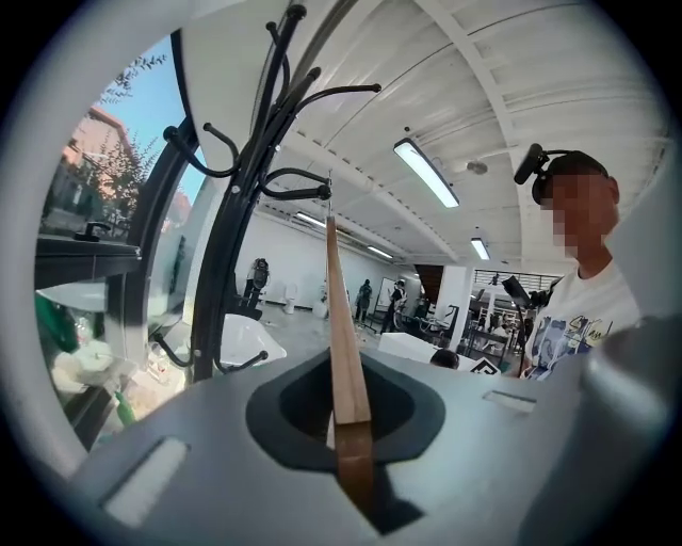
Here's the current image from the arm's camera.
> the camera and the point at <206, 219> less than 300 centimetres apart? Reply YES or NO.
YES.
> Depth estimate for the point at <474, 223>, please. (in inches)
94.4 inches.
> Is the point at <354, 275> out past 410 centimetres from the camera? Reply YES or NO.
YES.
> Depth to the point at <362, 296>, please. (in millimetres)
5116 millimetres.
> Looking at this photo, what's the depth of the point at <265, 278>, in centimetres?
353.4 centimetres.
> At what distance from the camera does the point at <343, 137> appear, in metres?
1.567 metres.
